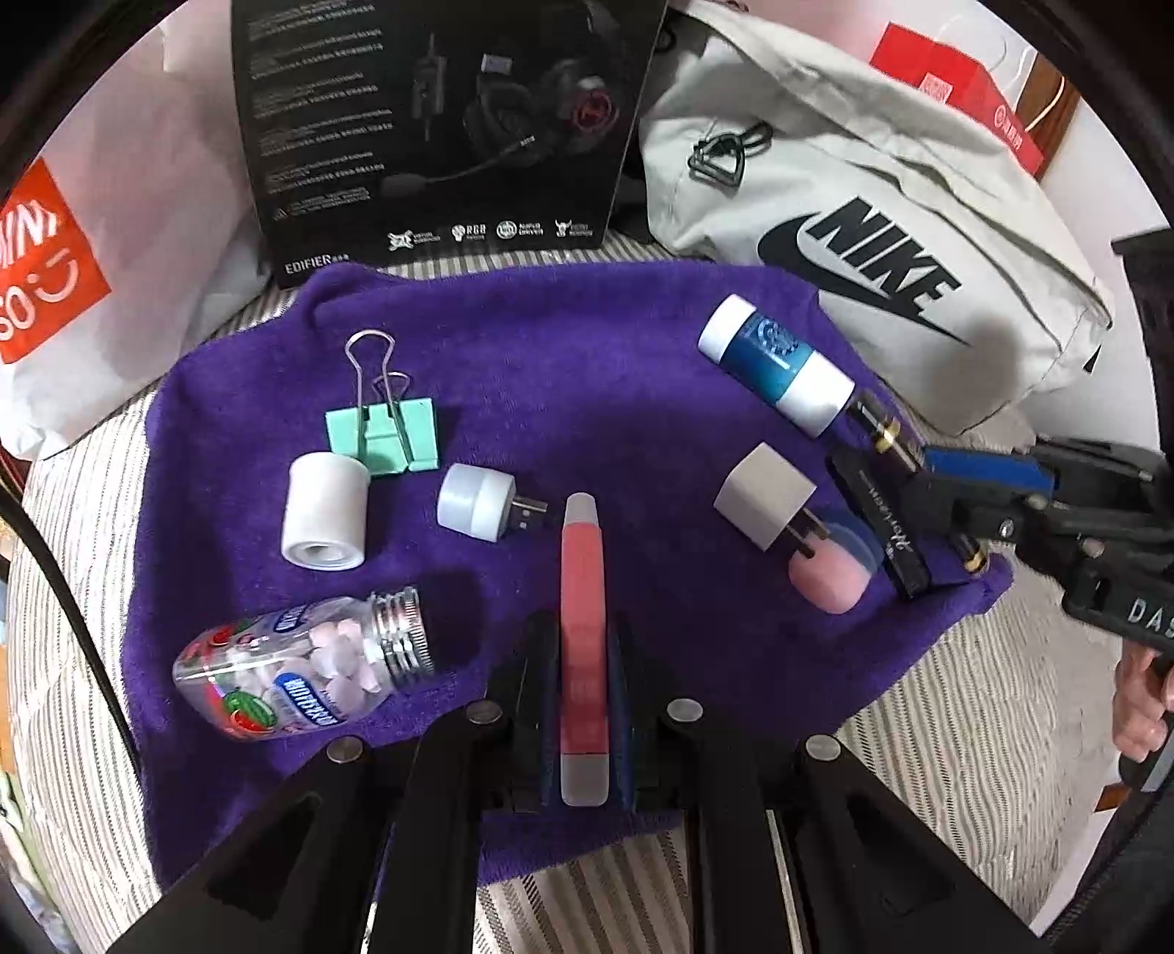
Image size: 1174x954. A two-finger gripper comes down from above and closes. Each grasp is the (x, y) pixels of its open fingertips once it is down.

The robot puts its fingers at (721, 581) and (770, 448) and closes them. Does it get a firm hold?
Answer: Yes

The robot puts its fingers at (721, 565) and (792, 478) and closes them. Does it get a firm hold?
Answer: Yes

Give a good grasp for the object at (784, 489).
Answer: [[718, 462], [788, 542]]

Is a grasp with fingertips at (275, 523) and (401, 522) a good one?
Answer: Yes

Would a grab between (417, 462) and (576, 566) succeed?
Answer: Yes

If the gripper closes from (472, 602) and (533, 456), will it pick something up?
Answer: Yes

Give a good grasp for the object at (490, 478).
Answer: [[477, 575], [506, 465]]

